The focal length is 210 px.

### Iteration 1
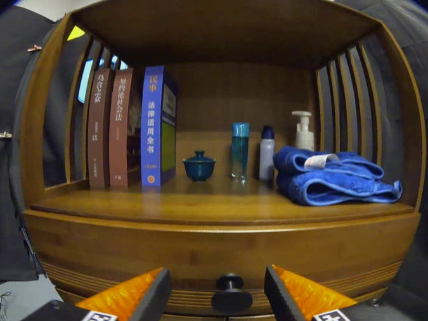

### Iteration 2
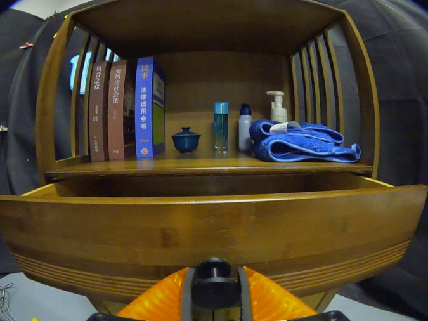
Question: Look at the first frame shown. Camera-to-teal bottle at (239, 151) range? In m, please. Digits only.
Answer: 0.447

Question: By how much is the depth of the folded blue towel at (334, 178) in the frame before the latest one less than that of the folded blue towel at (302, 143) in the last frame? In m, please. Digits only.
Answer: 0.076

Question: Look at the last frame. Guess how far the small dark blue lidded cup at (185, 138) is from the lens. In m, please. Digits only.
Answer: 0.487

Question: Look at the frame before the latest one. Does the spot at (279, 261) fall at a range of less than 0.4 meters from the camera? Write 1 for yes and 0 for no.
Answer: 1

